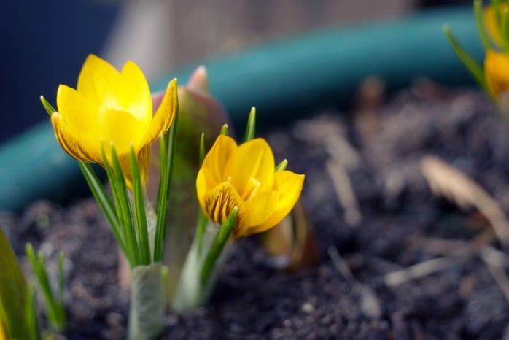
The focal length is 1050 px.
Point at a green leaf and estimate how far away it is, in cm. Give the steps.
Pixel: (165, 185)
Edges: (156, 261), (176, 101)
Size in pixels = sqrt((176 - 156)^2 + (261 - 101)^2) = 161 px
Real size ≈ 5.1 cm
Depth = focal length * real size / size in pixels = 1050 * 5.1 / 161 = 33.3 cm
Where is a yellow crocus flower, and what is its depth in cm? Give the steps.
Pixel: (111, 114)
Edges: (58, 109), (171, 122)
Size in pixels = sqrt((171 - 58)^2 + (122 - 109)^2) = 114 px
Real size ≈ 3.4 cm
Depth = focal length * real size / size in pixels = 1050 * 3.4 / 114 = 31.3 cm
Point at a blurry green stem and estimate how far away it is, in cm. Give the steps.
Pixel: (47, 290)
Edges: (28, 243), (63, 328)
Size in pixels = sqrt((63 - 28)^2 + (328 - 243)^2) = 92 px
Real size ≈ 3.4 cm
Depth = focal length * real size / size in pixels = 1050 * 3.4 / 92 = 38.8 cm
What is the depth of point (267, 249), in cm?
43.5
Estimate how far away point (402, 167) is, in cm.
53.8
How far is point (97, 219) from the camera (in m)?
0.488
